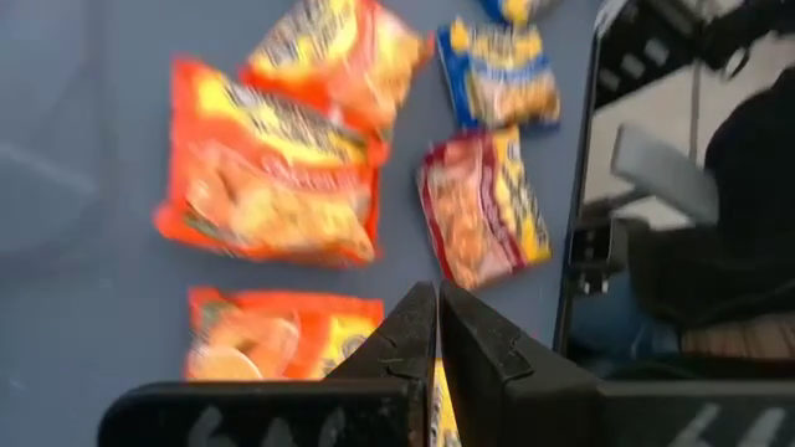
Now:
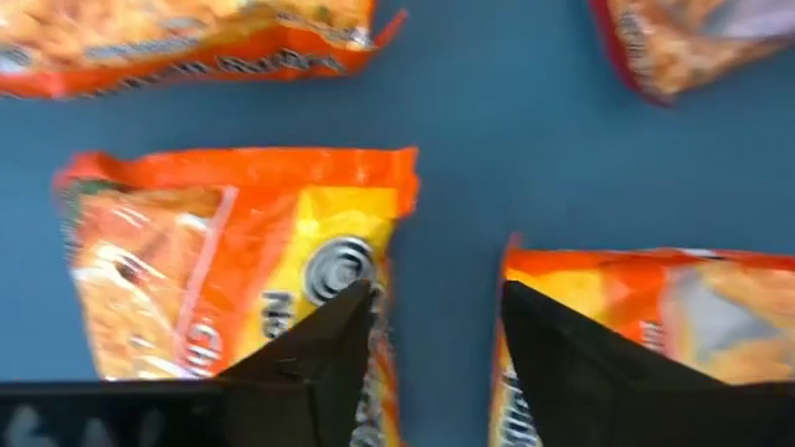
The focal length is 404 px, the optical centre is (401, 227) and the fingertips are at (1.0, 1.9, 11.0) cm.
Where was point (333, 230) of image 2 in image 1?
[349, 331]
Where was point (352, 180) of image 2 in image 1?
[352, 312]
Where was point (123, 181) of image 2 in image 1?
[238, 303]
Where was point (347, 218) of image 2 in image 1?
[354, 327]
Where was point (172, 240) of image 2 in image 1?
[275, 332]
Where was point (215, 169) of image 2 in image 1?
[288, 302]
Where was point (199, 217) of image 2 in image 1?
[288, 323]
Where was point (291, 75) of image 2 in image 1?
[327, 265]
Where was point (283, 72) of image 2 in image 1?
[325, 264]
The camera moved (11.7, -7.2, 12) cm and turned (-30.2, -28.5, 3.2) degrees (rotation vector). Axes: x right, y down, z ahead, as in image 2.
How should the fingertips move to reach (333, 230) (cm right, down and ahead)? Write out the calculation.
Match in image 1: (349, 331)
Lens distortion: small
With the camera's turn undone = (349, 331) rotated by (30.2, 28.5, -3.2) degrees = (563, 104)
Parallax in x = 563 − 333 = 230 px
Pixels from centre = 563 − 401 = 162 px
Depth = (focal length × move right − pixels from centre × move ahead) ÷ parallax = (404 × 11.7 − 162 × 12) ÷ 230 = (4726.8 − 1944) ÷ 230 = 2782.8 ÷ 230 = 12.1 cm
Right of the camera = (x − centre x) × depth ÷ focal length = (333 − 401) × 12.1 ÷ 404 = -2.0 cm
Down from the camera = (y − centre y) × depth ÷ focal length = (230 − 227) × 12.1 ÷ 404 = 0.1 cm
From the fingertips = (right, down, depth) − fingertips = (-2.0, 0.1, 12.1) − (1.0, 1.9, 11.0) = (-3.0, -1.8, 1.1) cm
Between the fingers? no
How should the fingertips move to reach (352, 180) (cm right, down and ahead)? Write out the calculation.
Match in image 1: (352, 312)
Lens distortion: small
With the camera's turn undone = (352, 312) rotated by (30.2, 28.5, -3.2) degrees = (567, 83)
Parallax in x = 567 − 352 = 215 px
Pixels from centre = 567 − 401 = 166 px
Depth = (focal length × move right − pixels from centre × move ahead) ÷ parallax = (404 × 11.7 − 166 × 12) ÷ 215 = (4726.8 − 1992) ÷ 215 = 2734.8 ÷ 215 = 12.7 cm
Right of the camera = (x − centre x) × depth ÷ focal length = (352 − 401) × 12.7 ÷ 404 = -1.5 cm
Down from the camera = (y − centre y) × depth ÷ focal length = (180 − 227) × 12.7 ÷ 404 = -1.5 cm
From the fingertips = (right, down, depth) − fingertips = (-1.5, -1.5, 12.7) − (1.0, 1.9, 11.0) = (-2.5, -3.4, 1.7) cm
Between the fingers? no
